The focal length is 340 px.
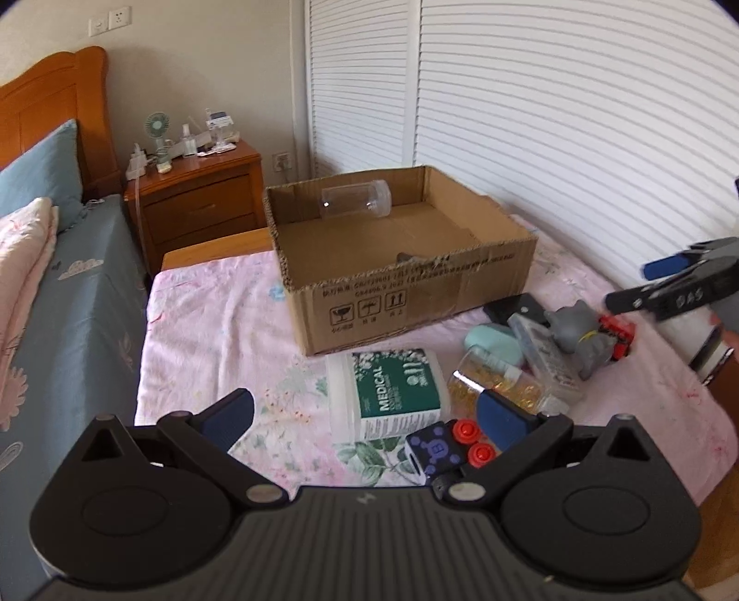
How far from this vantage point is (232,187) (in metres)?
1.022

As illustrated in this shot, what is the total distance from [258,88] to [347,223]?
3.821 ft

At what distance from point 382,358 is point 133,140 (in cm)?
137.0

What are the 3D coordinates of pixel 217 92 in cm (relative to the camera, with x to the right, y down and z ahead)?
(-60.2, -88.6, 109.3)

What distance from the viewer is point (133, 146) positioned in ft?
3.286

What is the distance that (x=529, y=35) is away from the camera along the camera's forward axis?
411 mm

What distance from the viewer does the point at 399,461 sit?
0.230 m

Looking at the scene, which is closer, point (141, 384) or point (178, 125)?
point (141, 384)

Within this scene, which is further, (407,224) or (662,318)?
(407,224)

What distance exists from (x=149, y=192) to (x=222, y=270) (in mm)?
743

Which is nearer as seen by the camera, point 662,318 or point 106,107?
point 662,318

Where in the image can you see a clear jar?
[356, 199]

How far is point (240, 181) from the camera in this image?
1.028 m

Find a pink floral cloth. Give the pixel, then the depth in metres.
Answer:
(208,324), 0.333 metres

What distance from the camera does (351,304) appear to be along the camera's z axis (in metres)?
0.277

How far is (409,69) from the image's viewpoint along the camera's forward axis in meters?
0.698

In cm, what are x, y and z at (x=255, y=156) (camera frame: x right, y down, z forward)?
(-35.9, -50.1, 99.7)

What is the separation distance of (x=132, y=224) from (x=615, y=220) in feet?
4.128

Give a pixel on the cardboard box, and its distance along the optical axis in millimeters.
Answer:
(407,296), 294 millimeters

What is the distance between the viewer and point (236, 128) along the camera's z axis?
123.3 centimetres
